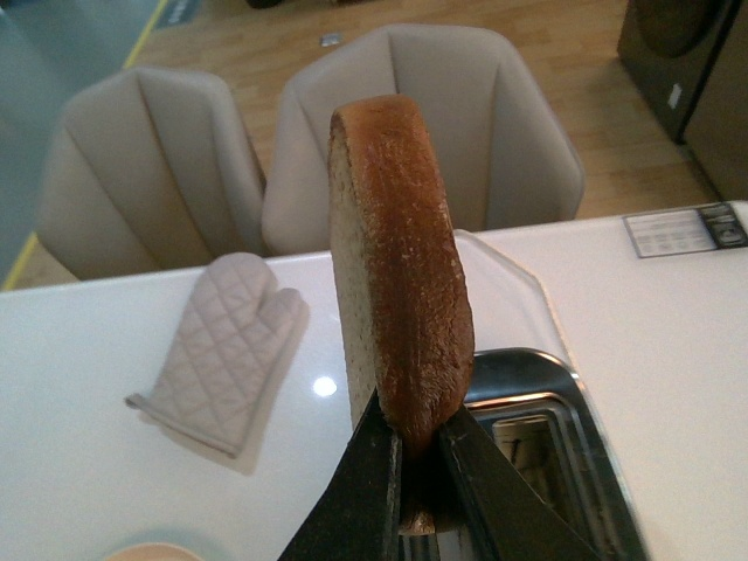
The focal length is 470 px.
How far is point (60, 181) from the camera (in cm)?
82.5
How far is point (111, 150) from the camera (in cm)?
82.8
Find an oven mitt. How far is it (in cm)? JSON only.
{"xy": [222, 350], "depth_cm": 58.9}
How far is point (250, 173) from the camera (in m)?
0.750
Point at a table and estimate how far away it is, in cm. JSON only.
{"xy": [655, 329], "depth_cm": 53.2}
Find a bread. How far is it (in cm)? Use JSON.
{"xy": [404, 257], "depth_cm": 8.4}
